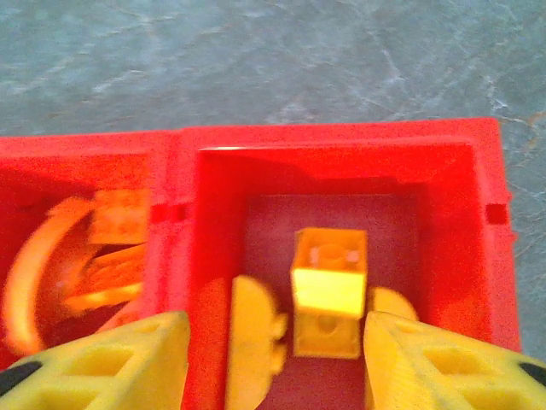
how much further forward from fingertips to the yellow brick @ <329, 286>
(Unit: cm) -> 4.8
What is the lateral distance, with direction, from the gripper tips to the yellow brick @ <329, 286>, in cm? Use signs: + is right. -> +2.3
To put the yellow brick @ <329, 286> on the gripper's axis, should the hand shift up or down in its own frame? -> down
